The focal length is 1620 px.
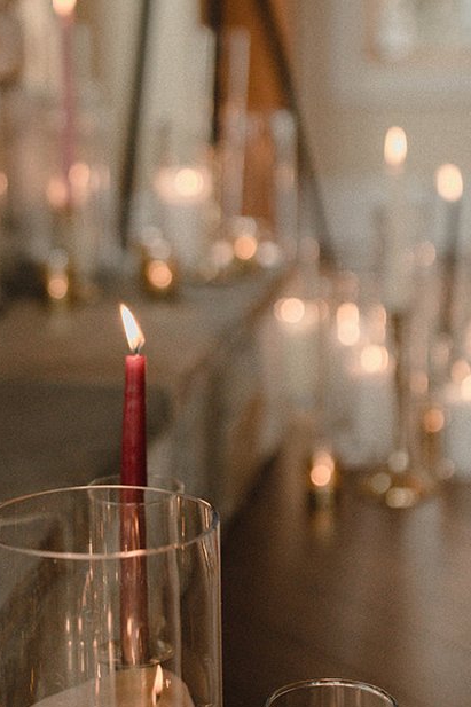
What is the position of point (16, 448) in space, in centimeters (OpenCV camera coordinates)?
(-24, 10, 178)

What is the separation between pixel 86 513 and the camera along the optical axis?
40.2 inches

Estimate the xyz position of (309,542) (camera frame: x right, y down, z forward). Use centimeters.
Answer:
(10, 26, 223)

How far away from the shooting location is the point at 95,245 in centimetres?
277

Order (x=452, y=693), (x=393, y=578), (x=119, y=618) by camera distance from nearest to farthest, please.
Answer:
(x=119, y=618) < (x=452, y=693) < (x=393, y=578)

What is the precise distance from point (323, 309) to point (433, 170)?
243 centimetres

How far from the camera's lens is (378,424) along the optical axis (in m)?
2.56

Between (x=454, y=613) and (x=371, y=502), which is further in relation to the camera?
(x=371, y=502)

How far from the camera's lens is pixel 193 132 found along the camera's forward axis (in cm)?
287

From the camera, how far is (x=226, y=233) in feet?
9.53

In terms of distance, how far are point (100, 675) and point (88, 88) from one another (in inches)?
75.6

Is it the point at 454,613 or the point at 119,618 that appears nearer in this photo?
the point at 119,618

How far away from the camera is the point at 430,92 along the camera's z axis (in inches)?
199

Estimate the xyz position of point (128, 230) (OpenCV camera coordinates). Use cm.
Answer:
(-24, -27, 362)

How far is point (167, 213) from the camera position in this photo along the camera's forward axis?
2768 mm

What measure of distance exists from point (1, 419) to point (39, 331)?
0.53 meters

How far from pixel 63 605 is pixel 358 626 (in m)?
1.00

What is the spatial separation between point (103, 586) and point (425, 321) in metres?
1.80

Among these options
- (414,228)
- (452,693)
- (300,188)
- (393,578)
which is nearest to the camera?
(452,693)

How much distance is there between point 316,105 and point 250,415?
2.57 metres

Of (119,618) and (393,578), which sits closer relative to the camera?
(119,618)

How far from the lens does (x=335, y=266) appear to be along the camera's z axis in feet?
13.6

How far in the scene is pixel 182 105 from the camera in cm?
492
